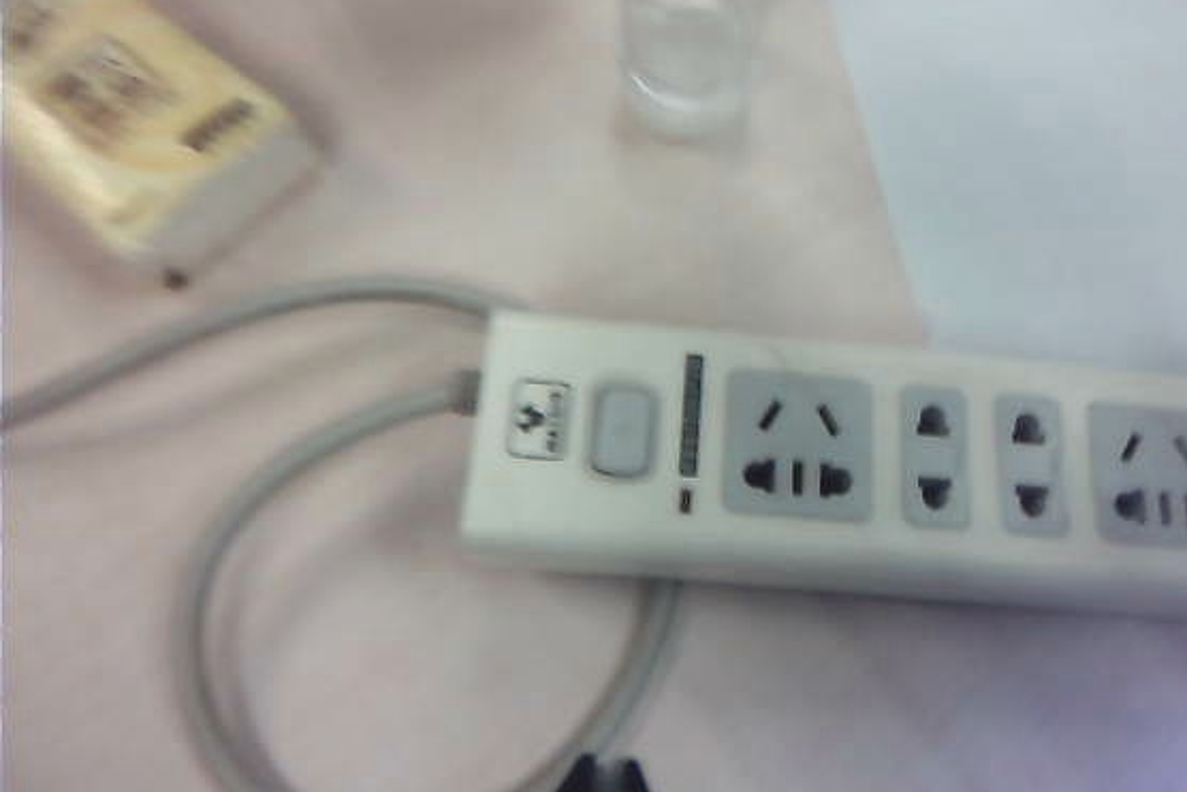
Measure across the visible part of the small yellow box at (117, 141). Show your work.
Actual size ≈ 5.6 cm
Endpoints: (65, 212), (196, 37)
Size in the image = √((196 - 65)² + (212 - 37)²) = 219 px
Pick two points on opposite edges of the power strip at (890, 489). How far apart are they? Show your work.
Actual size ≈ 5.7 cm
Endpoints: (881, 591), (904, 351)
Size in the image = √((904 - 881)² + (591 - 351)²) = 241 px
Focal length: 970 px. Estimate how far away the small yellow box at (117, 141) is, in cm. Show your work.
Depth = focal length × actual size / size in the image = 970 × 5.6 / 219 = 24.8 cm
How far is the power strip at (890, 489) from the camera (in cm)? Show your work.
Depth = focal length × actual size / size in the image = 970 × 5.7 / 241 = 22.9 cm
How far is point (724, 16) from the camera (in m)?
0.23
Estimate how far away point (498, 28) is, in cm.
29.8
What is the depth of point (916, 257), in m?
0.28
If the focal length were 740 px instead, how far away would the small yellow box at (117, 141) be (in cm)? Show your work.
Depth = focal length × actual size / size in the image = 740 × 5.6 / 219 = 18.9 cm
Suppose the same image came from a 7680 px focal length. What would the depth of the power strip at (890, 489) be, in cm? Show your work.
Depth = focal length × actual size / size in the image = 7680 × 5.7 / 241 = 181.6 cm
